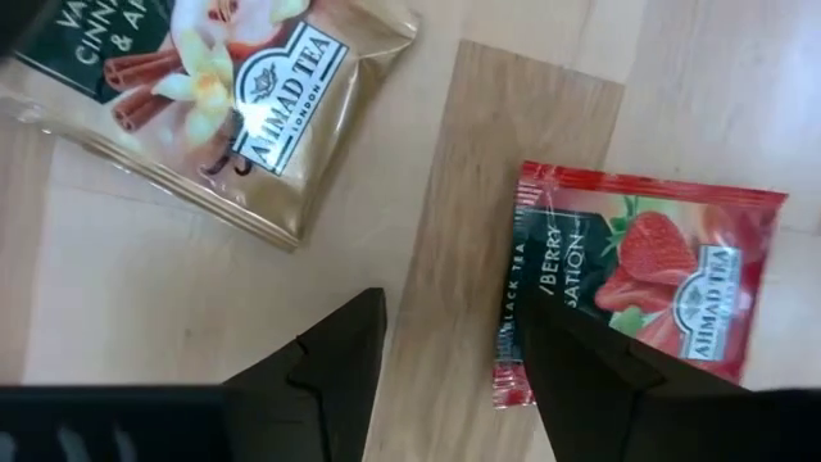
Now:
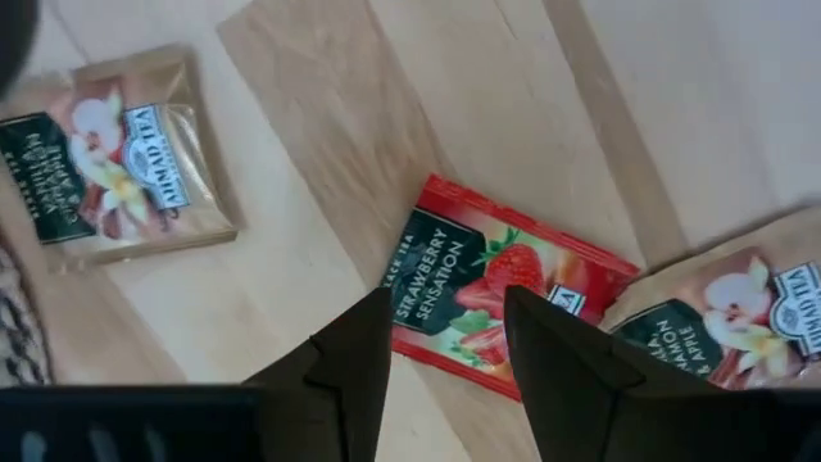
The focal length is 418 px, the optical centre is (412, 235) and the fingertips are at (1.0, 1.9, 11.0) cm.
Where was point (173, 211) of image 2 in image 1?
[246, 164]
